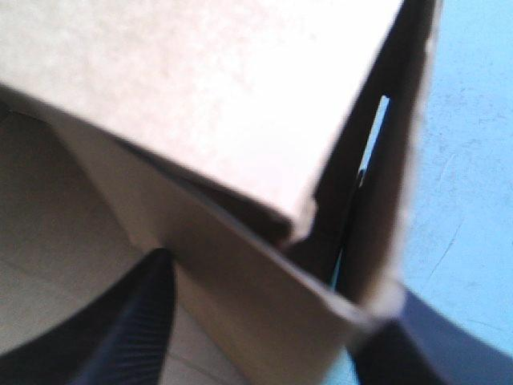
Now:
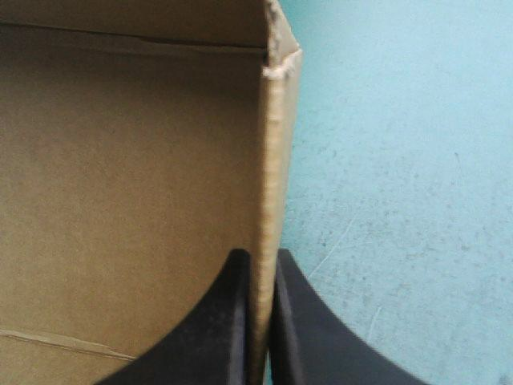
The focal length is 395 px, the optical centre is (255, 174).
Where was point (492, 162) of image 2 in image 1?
out of view
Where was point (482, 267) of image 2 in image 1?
out of view
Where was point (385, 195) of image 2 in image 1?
[463, 77]
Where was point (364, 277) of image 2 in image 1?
[442, 134]
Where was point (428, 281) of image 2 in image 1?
[500, 139]
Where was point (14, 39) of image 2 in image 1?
out of view
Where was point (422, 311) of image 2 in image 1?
[493, 160]
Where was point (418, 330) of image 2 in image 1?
[488, 173]
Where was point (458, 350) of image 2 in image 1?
out of view
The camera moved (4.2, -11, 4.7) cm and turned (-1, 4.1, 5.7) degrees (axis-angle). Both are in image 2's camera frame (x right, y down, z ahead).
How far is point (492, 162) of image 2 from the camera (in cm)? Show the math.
Same point in image 1: out of view, so can't triangulate
Depth by eye ≈ 27.9 cm
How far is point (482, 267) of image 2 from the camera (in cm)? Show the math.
Same point in image 1: out of view, so can't triangulate
Depth by eye ≈ 24.4 cm
